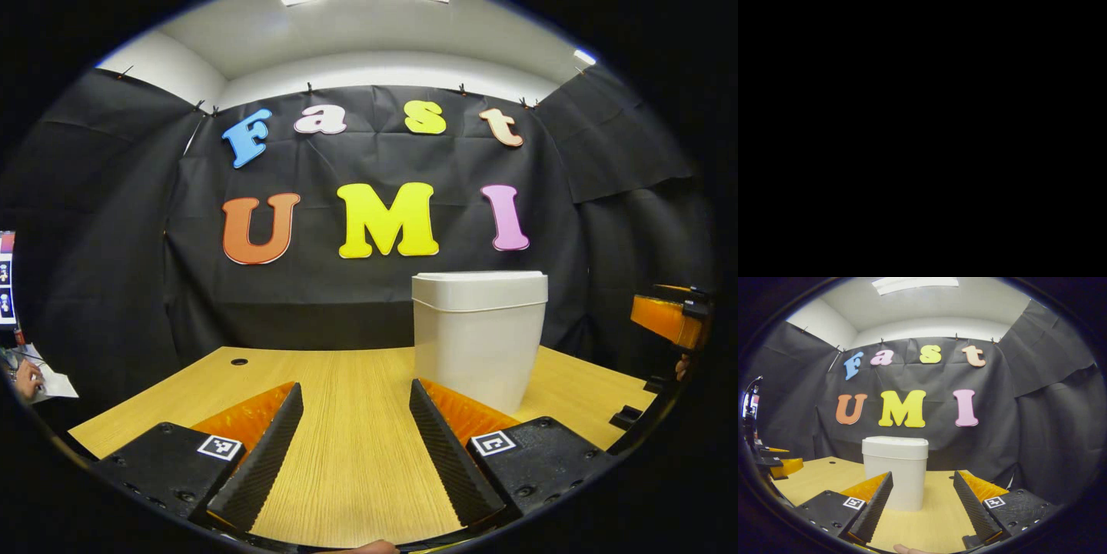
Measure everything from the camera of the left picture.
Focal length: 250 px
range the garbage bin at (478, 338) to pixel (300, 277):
60.0 centimeters
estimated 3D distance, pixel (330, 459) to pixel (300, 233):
71.7 centimeters
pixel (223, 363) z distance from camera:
56.5 centimeters
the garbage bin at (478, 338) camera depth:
27.8 centimeters
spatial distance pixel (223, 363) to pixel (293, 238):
49.8 centimeters
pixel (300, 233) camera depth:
77.6 centimeters
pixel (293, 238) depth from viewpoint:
77.1 centimeters
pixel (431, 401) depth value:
11.6 centimeters
